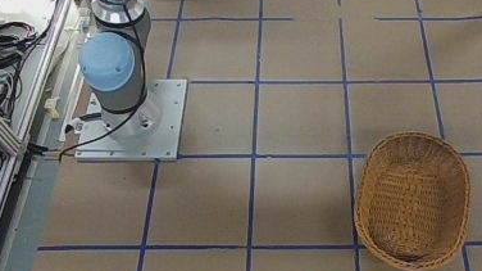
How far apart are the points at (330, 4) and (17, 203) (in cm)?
155.8
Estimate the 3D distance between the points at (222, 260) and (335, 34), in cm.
74.9
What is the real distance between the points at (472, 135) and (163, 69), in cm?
85.3
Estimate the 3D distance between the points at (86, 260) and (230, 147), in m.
0.421
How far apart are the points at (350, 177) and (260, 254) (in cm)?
28.6
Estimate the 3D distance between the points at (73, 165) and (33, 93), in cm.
120.7
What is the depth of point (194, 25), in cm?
140.4
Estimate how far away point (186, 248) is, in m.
1.066
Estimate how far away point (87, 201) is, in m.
1.122
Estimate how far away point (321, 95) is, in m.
1.271
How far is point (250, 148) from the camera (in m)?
1.193
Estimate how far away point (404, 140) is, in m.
1.131
